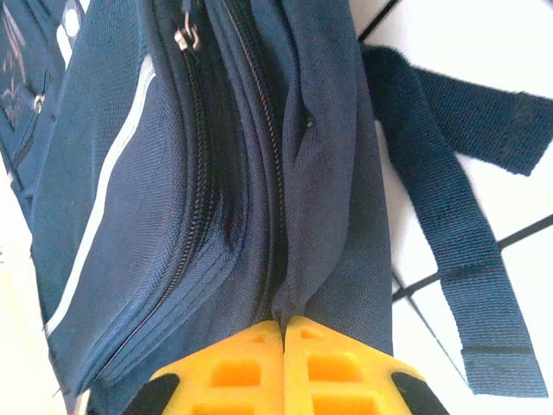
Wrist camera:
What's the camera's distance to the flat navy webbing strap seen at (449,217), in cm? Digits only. 13.3
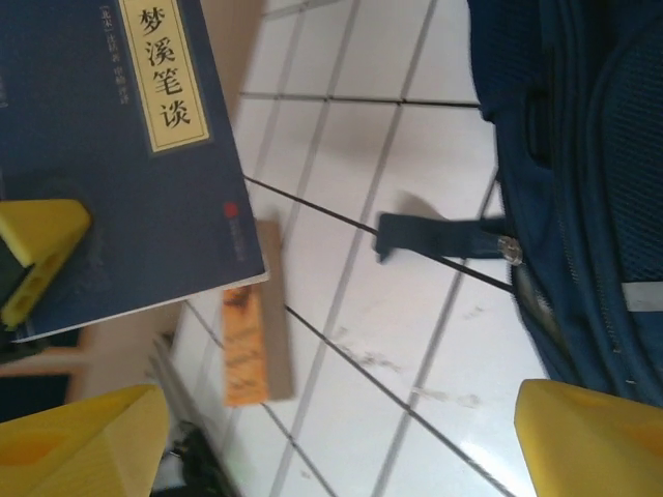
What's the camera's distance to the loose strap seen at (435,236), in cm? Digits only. 26.6
